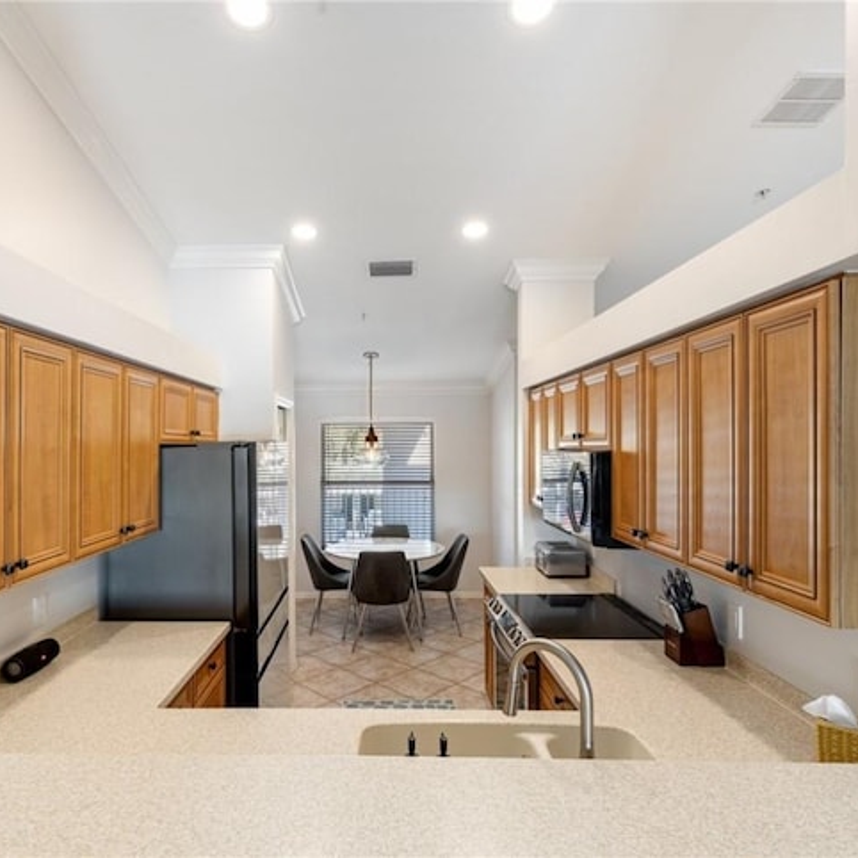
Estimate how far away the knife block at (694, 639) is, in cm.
209.4
